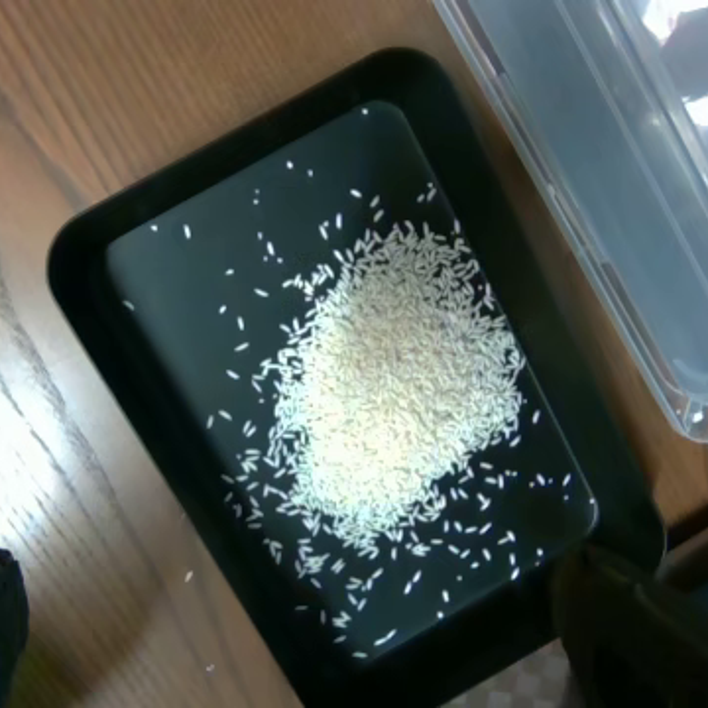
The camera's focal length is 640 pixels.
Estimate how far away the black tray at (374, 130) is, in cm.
31.2
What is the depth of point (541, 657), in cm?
33.8
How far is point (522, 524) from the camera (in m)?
0.328
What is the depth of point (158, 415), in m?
0.303
